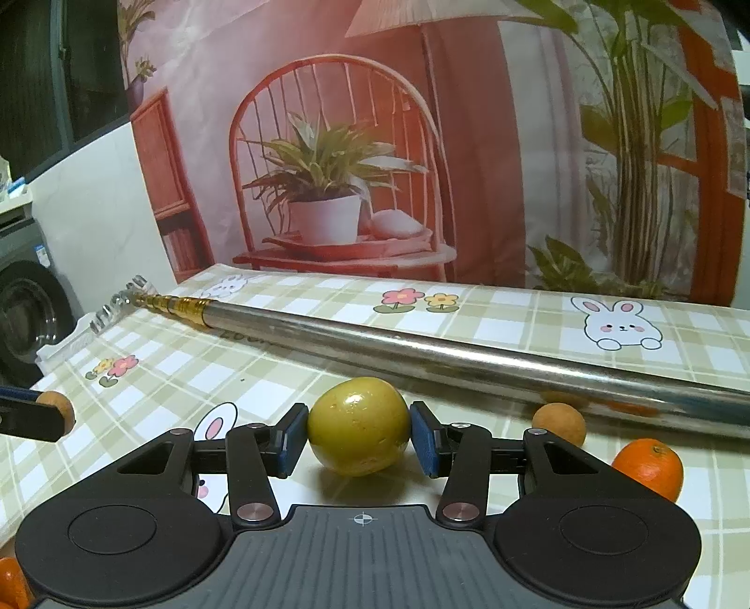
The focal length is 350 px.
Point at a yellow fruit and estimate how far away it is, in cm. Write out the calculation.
Pixel: (357, 424)
Edges: (310, 443), (407, 410)
Size in the image = √((407 - 310)² + (443 - 410)²) = 102 px
Real size ≈ 4.2 cm
Depth = focal length · real size / size in the image = 350 · 4.2 / 102 = 14.4 cm
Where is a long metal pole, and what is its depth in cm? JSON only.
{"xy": [600, 389], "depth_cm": 16.1}
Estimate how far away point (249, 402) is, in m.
0.257
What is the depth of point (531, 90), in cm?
37.8
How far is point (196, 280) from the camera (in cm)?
58.1
